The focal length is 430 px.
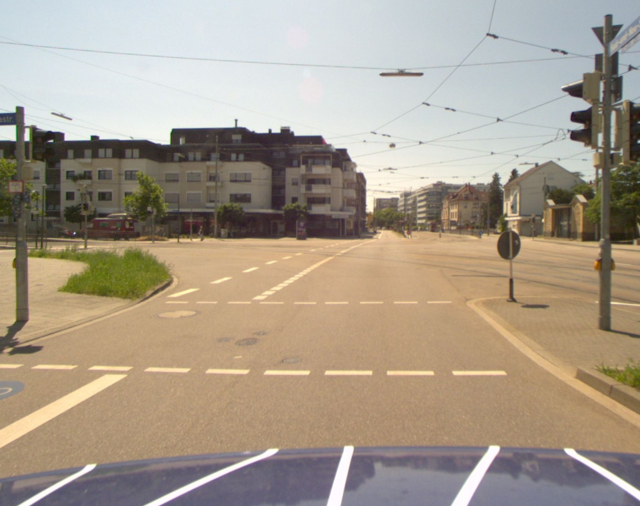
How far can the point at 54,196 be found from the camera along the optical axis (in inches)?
2318

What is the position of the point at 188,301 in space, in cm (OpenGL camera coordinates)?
(-306, -113, -1047)

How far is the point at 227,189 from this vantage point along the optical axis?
58800 mm

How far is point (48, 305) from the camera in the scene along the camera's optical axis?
9.30 m

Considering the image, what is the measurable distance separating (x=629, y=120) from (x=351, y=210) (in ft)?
205

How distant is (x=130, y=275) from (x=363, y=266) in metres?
9.88

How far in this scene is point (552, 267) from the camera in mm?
18755

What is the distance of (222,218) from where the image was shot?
53997 millimetres

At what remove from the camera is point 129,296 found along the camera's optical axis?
10.1 metres

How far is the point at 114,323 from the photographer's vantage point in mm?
8250

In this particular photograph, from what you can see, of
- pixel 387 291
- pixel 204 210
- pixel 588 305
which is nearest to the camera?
pixel 588 305

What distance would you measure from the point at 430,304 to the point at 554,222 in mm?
54489

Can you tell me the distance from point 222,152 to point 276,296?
51.1 meters

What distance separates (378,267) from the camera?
1834cm

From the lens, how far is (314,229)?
63395 mm

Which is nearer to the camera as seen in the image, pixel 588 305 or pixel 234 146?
pixel 588 305

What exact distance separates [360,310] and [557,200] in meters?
59.2

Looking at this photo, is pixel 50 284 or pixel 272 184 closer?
pixel 50 284

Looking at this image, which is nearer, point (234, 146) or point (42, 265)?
point (42, 265)

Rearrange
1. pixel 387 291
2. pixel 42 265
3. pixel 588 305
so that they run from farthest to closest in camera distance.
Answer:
pixel 42 265
pixel 387 291
pixel 588 305

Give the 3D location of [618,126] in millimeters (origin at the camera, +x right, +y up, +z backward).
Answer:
(4266, 1799, -5786)

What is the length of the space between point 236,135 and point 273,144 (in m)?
5.72

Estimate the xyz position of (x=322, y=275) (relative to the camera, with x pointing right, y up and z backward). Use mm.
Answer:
(111, -767, -14953)
